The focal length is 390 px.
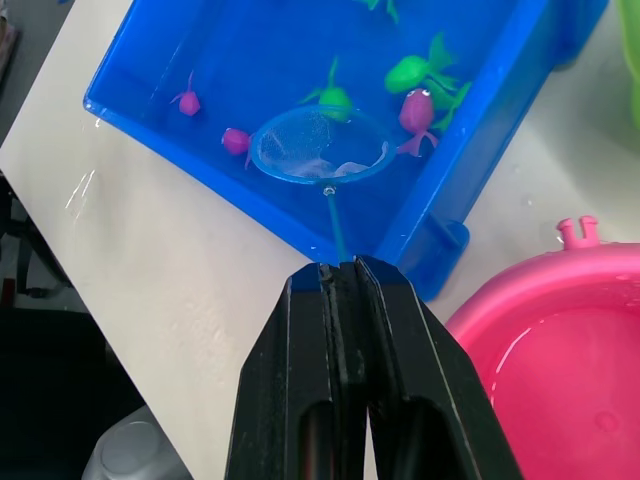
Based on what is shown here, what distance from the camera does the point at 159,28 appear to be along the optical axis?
310 mm

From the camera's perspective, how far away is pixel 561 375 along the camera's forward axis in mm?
177

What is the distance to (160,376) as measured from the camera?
30.7 centimetres

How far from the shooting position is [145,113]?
0.330 meters

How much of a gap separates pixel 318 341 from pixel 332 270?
22 mm

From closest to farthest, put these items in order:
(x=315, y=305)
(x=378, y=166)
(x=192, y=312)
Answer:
1. (x=315, y=305)
2. (x=378, y=166)
3. (x=192, y=312)

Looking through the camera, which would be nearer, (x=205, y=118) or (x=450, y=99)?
(x=450, y=99)

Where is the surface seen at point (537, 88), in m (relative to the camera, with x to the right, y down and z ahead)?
(0.112, -0.077, 0.199)

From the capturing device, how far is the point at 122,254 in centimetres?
37.1

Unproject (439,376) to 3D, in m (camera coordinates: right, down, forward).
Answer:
(0.018, 0.021, 0.058)

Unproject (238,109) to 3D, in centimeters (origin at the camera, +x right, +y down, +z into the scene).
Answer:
(-6.1, -9.7, 29.7)

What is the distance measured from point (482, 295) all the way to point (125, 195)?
358 millimetres

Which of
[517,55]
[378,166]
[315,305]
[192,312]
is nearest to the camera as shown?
[315,305]

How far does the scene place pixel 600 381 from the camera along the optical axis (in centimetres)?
17.1

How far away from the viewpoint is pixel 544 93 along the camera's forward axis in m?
0.204

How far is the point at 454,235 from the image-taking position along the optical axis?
194 millimetres

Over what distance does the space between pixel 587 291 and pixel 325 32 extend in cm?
22.1

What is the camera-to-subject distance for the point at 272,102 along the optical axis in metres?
0.278

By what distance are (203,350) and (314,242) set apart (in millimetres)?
173

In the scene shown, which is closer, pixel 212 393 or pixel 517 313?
pixel 517 313

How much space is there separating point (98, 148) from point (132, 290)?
0.187 metres

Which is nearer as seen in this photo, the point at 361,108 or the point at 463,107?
the point at 463,107

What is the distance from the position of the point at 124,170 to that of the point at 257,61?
19.0cm
